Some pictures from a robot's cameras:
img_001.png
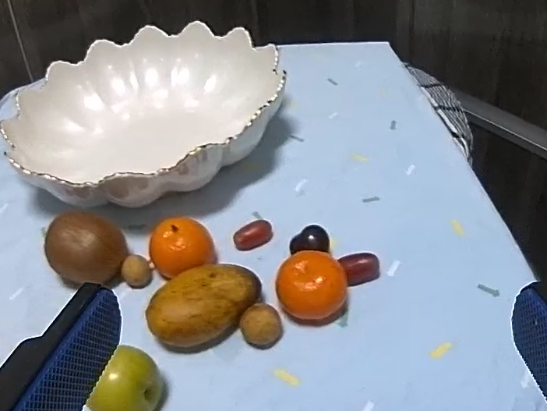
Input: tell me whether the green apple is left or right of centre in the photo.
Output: left
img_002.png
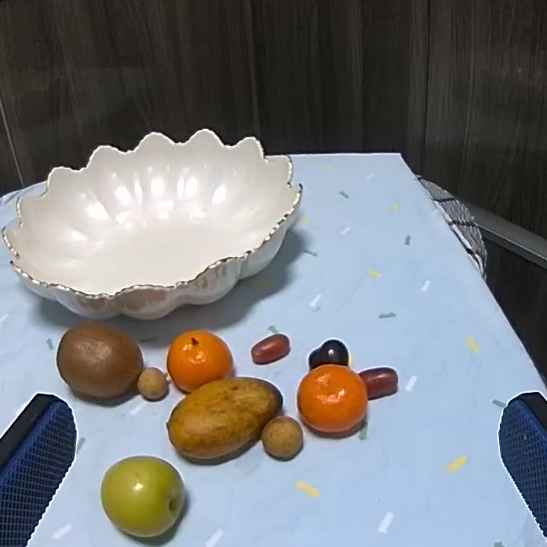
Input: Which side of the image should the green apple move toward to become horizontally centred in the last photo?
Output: right
